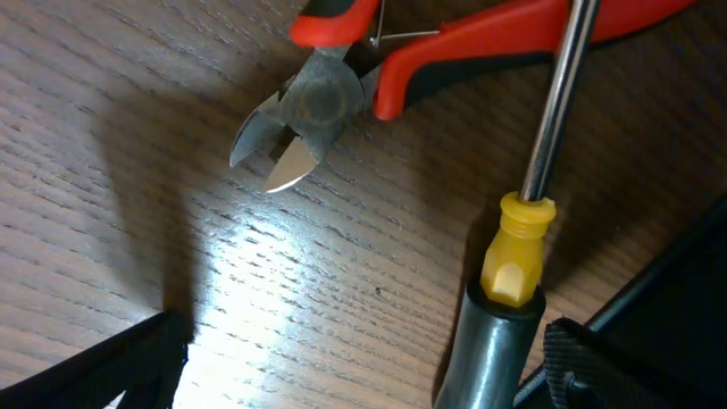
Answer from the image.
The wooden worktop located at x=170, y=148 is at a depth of 7.6 cm.
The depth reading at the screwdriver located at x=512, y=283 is 8.1 cm.
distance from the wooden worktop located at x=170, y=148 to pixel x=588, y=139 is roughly 9.3 cm
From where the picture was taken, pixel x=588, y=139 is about 8.6 cm away.
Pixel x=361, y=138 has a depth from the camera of 8.0 cm.
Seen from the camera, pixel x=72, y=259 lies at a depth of 8.5 cm.
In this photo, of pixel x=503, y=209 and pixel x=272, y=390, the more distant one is pixel x=272, y=390.
